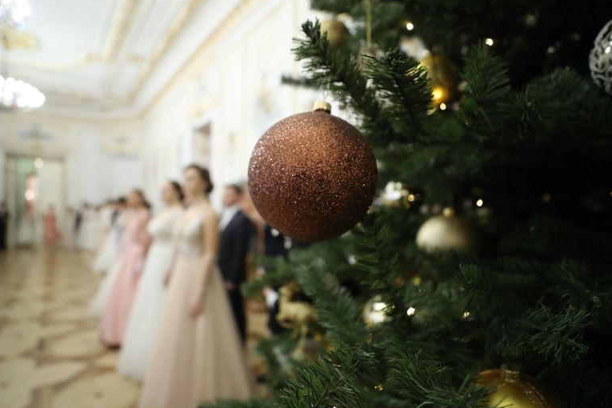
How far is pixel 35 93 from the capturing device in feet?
23.1

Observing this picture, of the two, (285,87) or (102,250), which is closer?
(285,87)

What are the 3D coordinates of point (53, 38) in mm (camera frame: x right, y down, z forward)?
(-5545, -3614, 7278)

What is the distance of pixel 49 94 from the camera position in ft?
35.1

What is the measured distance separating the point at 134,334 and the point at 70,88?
10.9 m

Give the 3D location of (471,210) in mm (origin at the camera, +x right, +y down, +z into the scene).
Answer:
(552, 24, 1111)

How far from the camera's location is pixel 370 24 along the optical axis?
82 cm

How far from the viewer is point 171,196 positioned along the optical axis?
9.67ft

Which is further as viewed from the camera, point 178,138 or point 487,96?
point 178,138

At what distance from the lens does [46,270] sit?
22.4 ft

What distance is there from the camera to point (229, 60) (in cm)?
548

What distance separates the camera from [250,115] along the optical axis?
482 cm

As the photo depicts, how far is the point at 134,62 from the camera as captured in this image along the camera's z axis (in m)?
8.39

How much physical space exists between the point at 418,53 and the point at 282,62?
81.9 inches

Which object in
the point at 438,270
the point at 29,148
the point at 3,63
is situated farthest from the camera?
the point at 29,148

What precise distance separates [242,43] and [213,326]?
14.3 feet

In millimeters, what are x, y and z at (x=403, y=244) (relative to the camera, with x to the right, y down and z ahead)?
(287, 120, 976)

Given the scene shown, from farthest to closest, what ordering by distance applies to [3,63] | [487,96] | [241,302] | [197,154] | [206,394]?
[3,63] → [197,154] → [241,302] → [206,394] → [487,96]

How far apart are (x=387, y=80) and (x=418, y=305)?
1.33ft

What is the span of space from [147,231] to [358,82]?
364 cm

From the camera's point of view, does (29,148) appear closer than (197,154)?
No

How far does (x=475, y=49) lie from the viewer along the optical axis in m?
0.52

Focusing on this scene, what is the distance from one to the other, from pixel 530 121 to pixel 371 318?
714mm
